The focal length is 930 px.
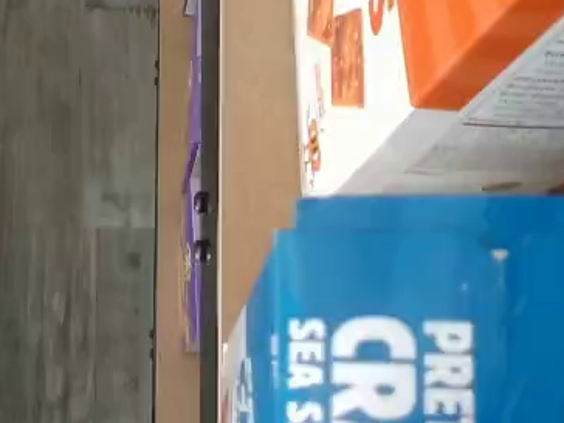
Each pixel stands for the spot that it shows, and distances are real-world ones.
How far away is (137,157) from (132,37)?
0.149 meters

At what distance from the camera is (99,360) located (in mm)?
1032

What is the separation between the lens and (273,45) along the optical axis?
357 millimetres

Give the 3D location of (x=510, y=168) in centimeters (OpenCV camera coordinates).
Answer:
(6.6, -1.2, 27.0)

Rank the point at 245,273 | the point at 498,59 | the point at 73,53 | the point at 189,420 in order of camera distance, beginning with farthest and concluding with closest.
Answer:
the point at 73,53 → the point at 189,420 → the point at 245,273 → the point at 498,59

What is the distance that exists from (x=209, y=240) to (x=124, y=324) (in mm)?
689

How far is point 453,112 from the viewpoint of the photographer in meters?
0.219

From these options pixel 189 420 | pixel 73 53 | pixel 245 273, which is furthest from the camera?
pixel 73 53

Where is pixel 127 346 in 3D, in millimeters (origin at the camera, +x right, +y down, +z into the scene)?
(-172, 151, 1041)

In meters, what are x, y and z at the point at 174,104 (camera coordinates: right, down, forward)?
(-0.120, -0.119, 1.040)

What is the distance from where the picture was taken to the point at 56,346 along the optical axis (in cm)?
102.8

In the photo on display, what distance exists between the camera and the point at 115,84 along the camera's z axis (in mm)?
1109

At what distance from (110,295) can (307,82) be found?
765 mm

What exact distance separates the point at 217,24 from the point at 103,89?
0.757 meters

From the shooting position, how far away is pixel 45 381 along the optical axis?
1017 mm

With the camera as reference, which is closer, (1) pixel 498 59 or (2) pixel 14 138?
(1) pixel 498 59

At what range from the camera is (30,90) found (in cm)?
108.9

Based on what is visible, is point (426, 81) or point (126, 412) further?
point (126, 412)

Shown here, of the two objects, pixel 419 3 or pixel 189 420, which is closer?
pixel 419 3

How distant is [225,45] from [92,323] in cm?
73.7

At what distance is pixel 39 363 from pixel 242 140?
744 mm

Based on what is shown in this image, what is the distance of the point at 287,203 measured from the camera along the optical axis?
1.132 ft

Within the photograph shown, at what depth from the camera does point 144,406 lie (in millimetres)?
1029
